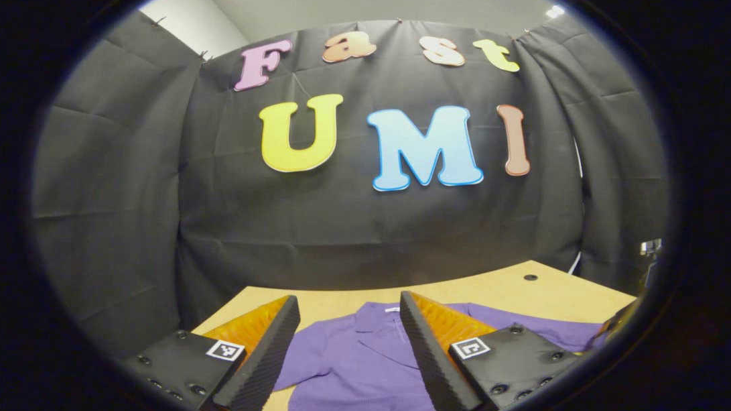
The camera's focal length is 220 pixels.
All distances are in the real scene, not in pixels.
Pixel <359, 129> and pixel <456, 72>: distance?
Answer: about 0.562 m
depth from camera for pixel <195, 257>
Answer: about 0.820 m
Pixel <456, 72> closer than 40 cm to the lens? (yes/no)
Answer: no
